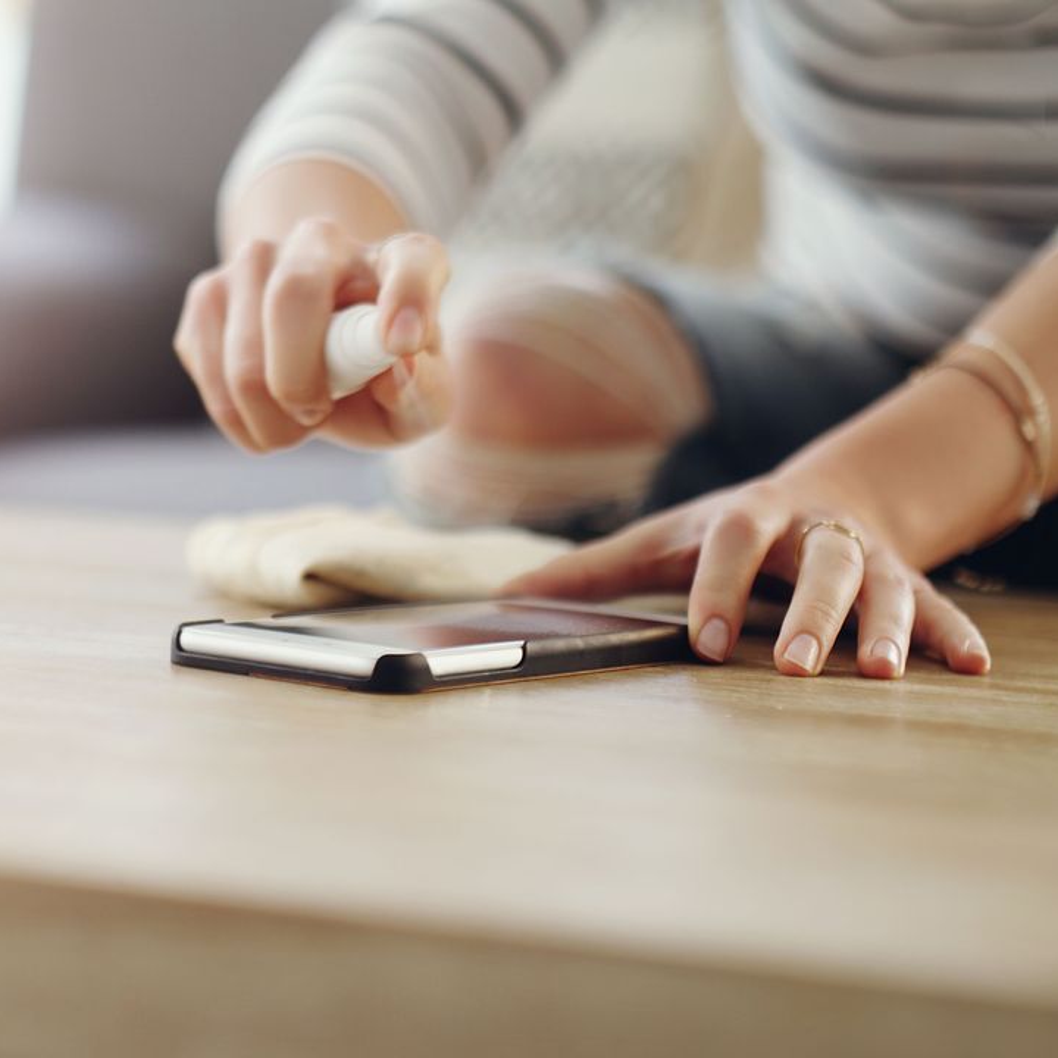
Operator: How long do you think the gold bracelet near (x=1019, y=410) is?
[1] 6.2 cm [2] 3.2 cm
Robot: 1
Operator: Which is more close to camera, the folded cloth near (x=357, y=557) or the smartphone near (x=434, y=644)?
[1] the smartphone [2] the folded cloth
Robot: 1
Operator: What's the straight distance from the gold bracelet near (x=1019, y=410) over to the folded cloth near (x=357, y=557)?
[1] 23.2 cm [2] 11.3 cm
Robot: 1
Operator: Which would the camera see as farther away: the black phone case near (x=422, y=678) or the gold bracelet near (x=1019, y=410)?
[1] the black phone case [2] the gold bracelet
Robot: 2
